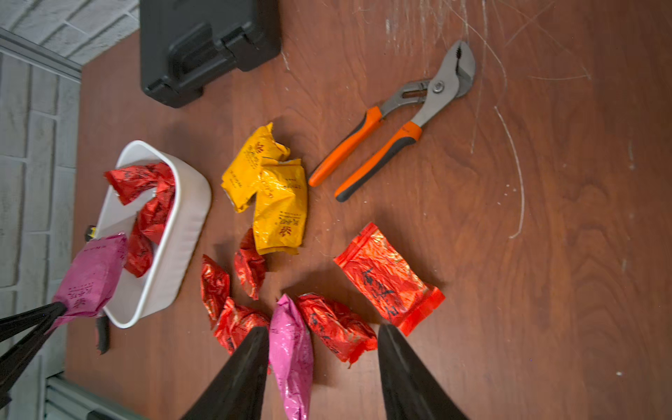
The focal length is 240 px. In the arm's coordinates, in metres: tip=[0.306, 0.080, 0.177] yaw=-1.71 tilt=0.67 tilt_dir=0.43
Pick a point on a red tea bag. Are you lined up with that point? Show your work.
Red tea bag: pixel (379, 272)
Going straight down, the gripper lands at: (386, 277)
Gap right in the picture ≈ -0.007 m
Gap up in the picture ≈ 0.004 m
Picture right, in the arm's axes = (cos(yaw), sin(yaw)) = (cos(-1.71), sin(-1.71)) = (-0.139, -0.990)
Picture up, in the arm's axes = (-sin(yaw), cos(yaw)) = (0.990, -0.139)
Move = gap right × picture right + gap up × picture up = -0.007 × (-0.139, -0.990) + 0.004 × (0.990, -0.139) = (0.005, 0.006) m
Goal = tip + move = (0.306, 0.080) + (0.005, 0.006) = (0.311, 0.086) m
Length of the move = √(0.005² + 0.006²) = 0.008 m
Lined up (within 0.02 m)? 0.008 < 0.02, so yes
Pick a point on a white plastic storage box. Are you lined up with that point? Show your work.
White plastic storage box: pixel (143, 295)
Going straight down, the gripper lands at: (386, 277)
Gap right in the picture ≈ -0.322 m
Gap up in the picture ≈ -0.042 m
Picture right, in the arm's axes = (cos(yaw), sin(yaw)) = (cos(-1.71), sin(-1.71)) = (-0.139, -0.990)
Picture up, in the arm's axes = (-sin(yaw), cos(yaw)) = (0.990, -0.139)
Move = gap right × picture right + gap up × picture up = -0.322 × (-0.139, -0.990) + (-0.042) × (0.990, -0.139) = (0.003, 0.325) m
Goal = tip + move = (0.306, 0.080) + (0.003, 0.325) = (0.309, 0.405) m
Length of the move = √(0.003² + 0.325²) = 0.325 m
Lined up (within 0.02 m)? 0.325 ≥ 0.02, so no
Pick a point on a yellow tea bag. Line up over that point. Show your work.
Yellow tea bag: pixel (281, 210)
Going straight down, the gripper lands at: (386, 277)
Gap right in the picture ≈ -0.110 m
Gap up in the picture ≈ 0.061 m
Picture right, in the arm's axes = (cos(yaw), sin(yaw)) = (cos(-1.71), sin(-1.71)) = (-0.139, -0.990)
Picture up, in the arm's axes = (-sin(yaw), cos(yaw)) = (0.990, -0.139)
Move = gap right × picture right + gap up × picture up = -0.110 × (-0.139, -0.990) + 0.061 × (0.990, -0.139) = (0.076, 0.100) m
Goal = tip + move = (0.306, 0.080) + (0.076, 0.100) = (0.382, 0.180) m
Length of the move = √(0.076² + 0.100²) = 0.126 m
Lined up to begin with (within 0.02 m)? 0.126 ≥ 0.02, so no
